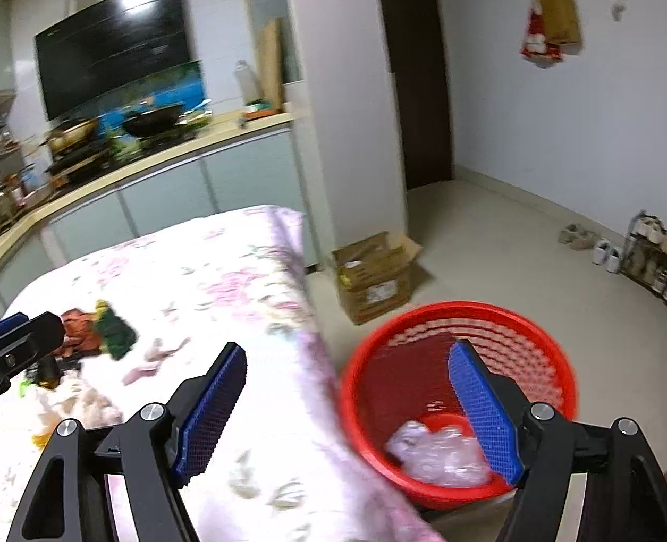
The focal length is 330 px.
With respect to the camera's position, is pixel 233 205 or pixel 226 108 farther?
pixel 226 108

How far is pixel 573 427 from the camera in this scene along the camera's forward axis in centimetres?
6.0

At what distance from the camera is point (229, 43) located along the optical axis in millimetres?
1374

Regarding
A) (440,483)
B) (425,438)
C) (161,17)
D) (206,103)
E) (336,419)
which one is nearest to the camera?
(336,419)

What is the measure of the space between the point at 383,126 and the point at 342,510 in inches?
45.44

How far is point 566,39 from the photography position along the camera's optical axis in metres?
0.981

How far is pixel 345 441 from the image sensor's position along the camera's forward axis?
0.729 ft

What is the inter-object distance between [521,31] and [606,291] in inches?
59.25

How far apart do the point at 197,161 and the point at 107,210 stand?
1.399ft

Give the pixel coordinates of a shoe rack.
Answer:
(659, 255)

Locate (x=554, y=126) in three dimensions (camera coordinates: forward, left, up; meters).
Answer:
(1.429, -1.259, 0.826)

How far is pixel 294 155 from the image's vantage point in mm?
1294

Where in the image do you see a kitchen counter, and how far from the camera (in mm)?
(138,164), 1054 mm

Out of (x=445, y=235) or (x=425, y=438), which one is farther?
(x=445, y=235)

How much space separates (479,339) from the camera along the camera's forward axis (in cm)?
32.8

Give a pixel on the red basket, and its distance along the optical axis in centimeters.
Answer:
[510, 335], 29.7 centimeters

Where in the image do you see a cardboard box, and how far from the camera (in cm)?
(377, 276), 119.6 cm

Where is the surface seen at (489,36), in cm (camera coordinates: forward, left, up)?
(148.9, -96.6, 147.7)

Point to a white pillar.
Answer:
(345,74)

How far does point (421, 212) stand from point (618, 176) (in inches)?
48.74

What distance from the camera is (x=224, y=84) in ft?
4.867

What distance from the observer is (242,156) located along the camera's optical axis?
3.966 feet
